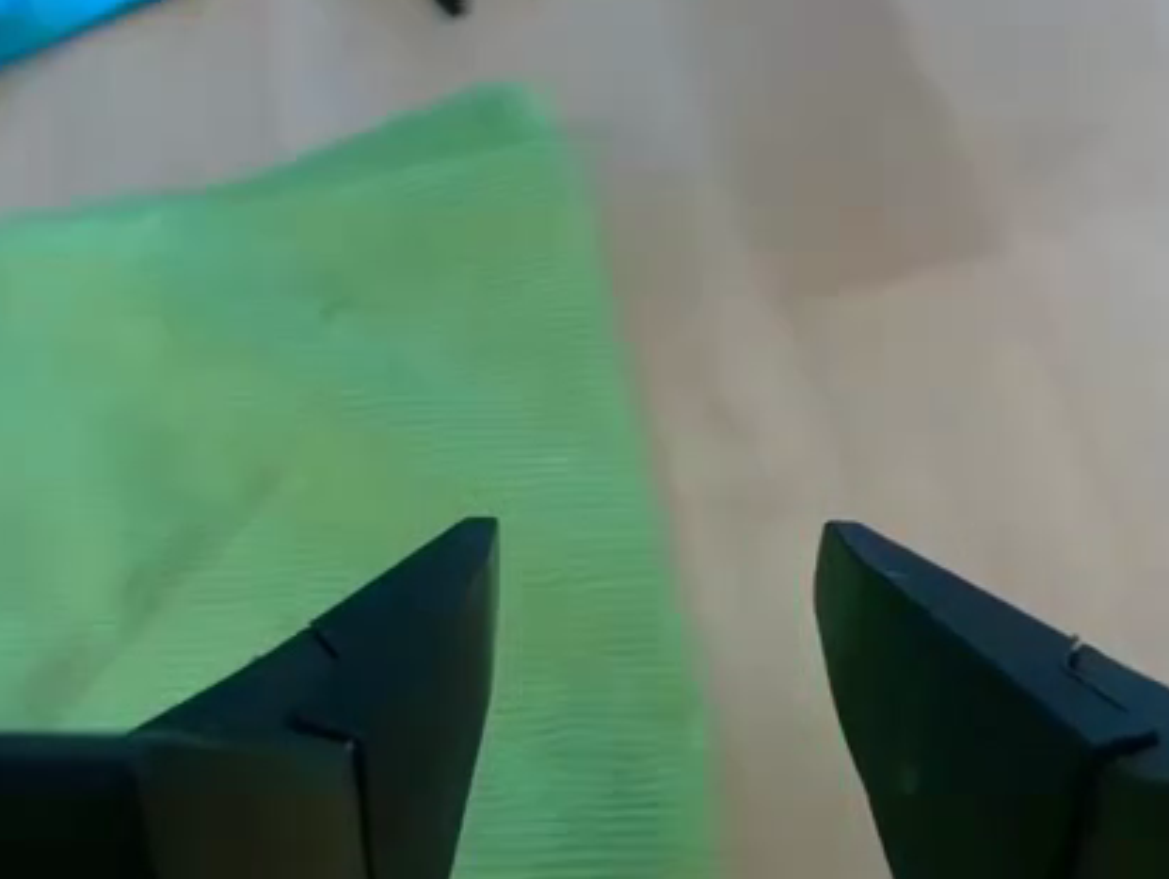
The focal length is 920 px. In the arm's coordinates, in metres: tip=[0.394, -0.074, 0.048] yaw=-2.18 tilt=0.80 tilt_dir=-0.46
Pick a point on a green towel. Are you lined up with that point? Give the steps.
Green towel: at (69, 436)
Where the gripper would land, going straight down: (680, 647)
Offset right in the picture: about -0.123 m
Offset up in the picture: about 0.046 m
Picture right, in the arm's axes = (cos(yaw), sin(yaw)) = (cos(-2.18), sin(-2.18)) = (-0.572, -0.820)
Picture up, in the arm's axes = (-sin(yaw), cos(yaw)) = (0.820, -0.572)
Move = offset right * picture right + offset up * picture up = -0.123 * (-0.572, -0.820) + 0.046 * (0.820, -0.572) = (0.108, 0.075) m
Goal = tip + move = (0.394, -0.074) + (0.108, 0.075) = (0.502, 0.001) m
Distance to move = sqrt(0.108^2 + 0.075^2) = 0.131 m
Lined up (within 0.02 m)? 0.131 >= 0.02, so no
